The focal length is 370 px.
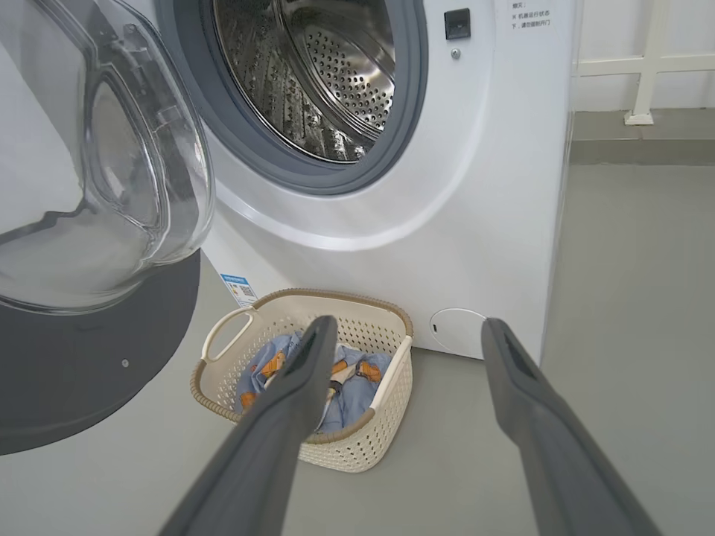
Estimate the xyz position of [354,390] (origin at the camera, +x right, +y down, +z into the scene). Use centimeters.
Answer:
(-0.3, 16.6, 50.2)

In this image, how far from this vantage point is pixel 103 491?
0.55 m

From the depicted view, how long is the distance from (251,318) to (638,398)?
55.8 cm

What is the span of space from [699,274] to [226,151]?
2.567 ft

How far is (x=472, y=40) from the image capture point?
11.40 inches

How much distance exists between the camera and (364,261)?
0.51 m

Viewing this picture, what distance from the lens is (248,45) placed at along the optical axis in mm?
495

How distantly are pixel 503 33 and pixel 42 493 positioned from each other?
839 mm

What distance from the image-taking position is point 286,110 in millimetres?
539

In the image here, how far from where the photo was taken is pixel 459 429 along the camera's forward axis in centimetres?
48.4

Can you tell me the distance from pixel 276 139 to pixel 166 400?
1.581 ft

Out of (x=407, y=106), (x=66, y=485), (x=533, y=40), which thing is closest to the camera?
(x=533, y=40)

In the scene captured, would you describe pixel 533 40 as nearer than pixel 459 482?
Yes

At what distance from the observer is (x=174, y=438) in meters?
0.60

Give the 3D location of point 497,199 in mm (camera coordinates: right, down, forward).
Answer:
(138, -68, 353)

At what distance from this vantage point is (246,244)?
604mm

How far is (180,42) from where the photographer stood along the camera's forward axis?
0.43 m

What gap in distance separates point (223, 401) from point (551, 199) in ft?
1.58

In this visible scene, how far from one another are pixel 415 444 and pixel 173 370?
47.8cm

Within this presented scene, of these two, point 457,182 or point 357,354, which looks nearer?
point 457,182

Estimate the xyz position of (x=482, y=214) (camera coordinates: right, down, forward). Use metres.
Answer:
(0.130, -0.055, 0.372)

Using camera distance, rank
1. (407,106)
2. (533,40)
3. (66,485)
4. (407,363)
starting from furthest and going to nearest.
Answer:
(66,485)
(407,363)
(407,106)
(533,40)
